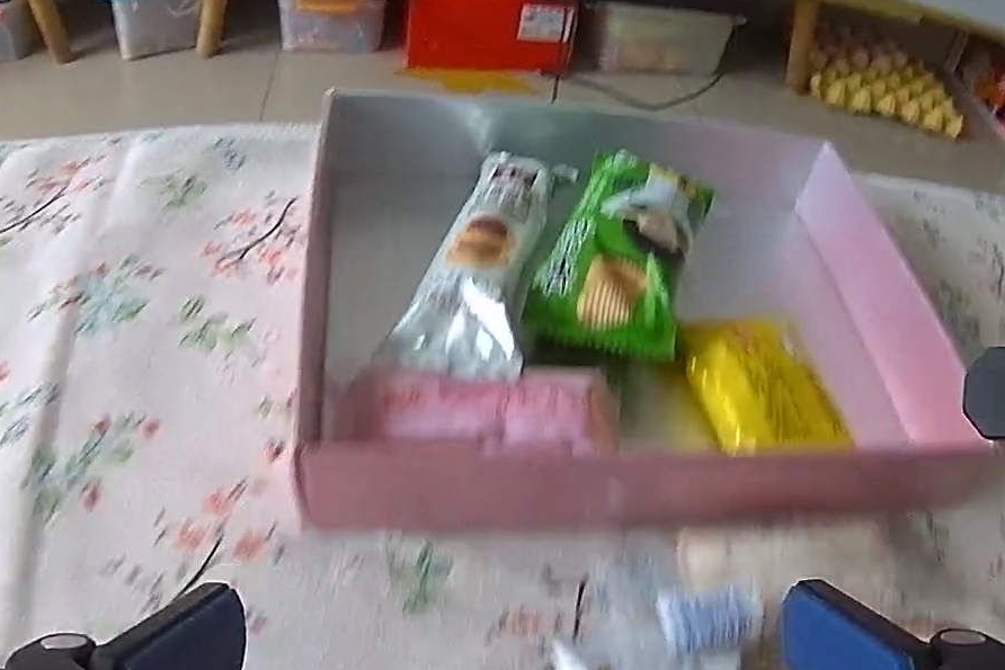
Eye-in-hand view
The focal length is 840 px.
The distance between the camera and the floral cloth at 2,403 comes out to 271 mm.
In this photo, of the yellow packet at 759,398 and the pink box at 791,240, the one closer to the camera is the yellow packet.
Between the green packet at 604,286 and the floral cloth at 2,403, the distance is 228 mm.
